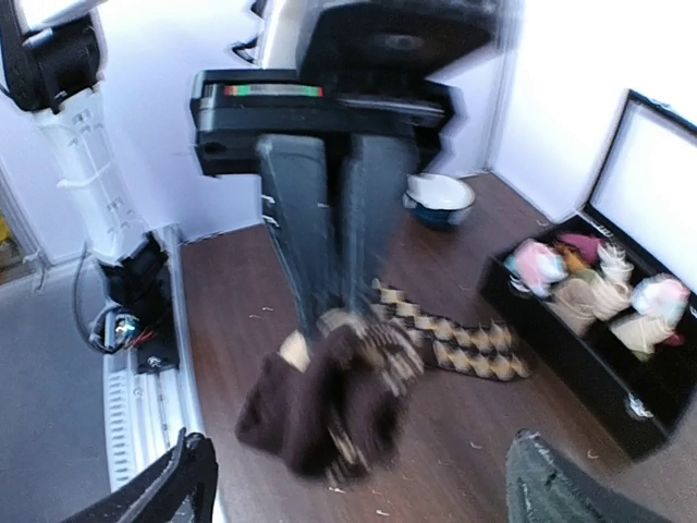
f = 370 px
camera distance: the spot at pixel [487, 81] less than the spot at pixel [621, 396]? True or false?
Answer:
False
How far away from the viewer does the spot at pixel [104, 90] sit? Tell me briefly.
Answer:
Somewhere near 17.4 inches.
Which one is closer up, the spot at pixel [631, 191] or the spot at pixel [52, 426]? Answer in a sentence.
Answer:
The spot at pixel [52, 426] is closer to the camera.
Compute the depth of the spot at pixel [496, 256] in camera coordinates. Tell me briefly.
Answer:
Around 19.5 inches.
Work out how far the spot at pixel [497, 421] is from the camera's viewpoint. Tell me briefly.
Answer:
Depth: 15.6 inches.
